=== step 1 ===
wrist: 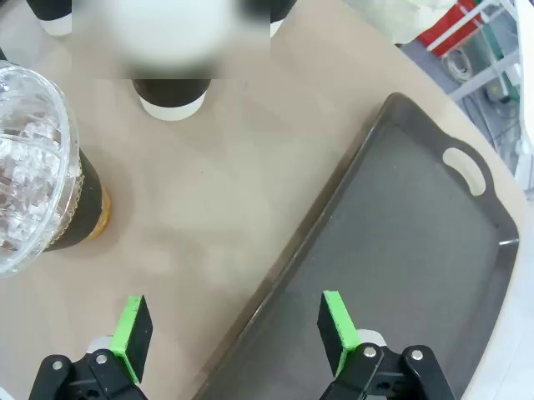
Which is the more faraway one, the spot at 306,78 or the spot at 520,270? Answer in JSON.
{"estimate": "spot at 520,270"}

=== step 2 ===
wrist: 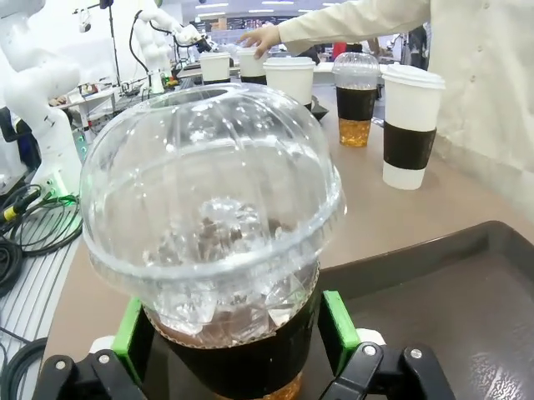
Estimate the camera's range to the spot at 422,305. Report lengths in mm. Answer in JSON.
{"estimate_mm": 227}

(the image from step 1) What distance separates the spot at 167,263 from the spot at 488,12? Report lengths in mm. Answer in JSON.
{"estimate_mm": 2560}

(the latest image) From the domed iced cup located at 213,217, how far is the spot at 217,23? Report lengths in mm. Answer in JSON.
{"estimate_mm": 6696}

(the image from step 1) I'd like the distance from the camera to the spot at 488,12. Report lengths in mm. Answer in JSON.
{"estimate_mm": 1437}

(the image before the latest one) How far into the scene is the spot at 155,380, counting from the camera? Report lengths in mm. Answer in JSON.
{"estimate_mm": 213}

